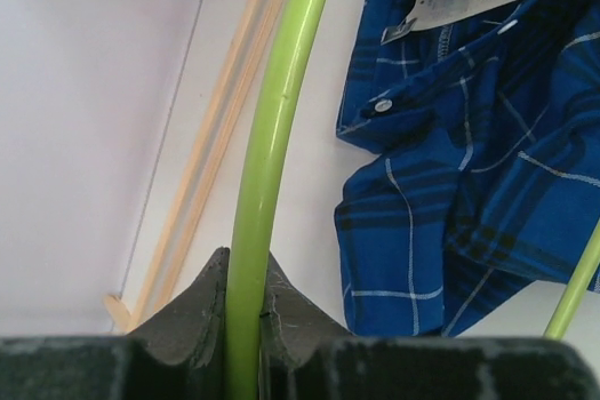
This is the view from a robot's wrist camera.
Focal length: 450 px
**Question:** If a scanner read the photo column by column starting from the left, which would it reach first: the green rod at (280,88) or the tag at (440,6)?
**Answer:** The green rod

**Question:** Which way could the tag at (440,6) slide in the image and risk hitting the green rod at (280,88), right or left?
**Answer:** Left

**Question:** In pixel coordinates with the origin at the top-left and y increasing downward, which has the larger y value: the green rod at (280,88) or the tag at (440,6)?
**Answer:** The green rod

**Question:** Treated as a south-up map, would the green rod at (280,88) lie to the south of the tag at (440,6)?
**Answer:** No

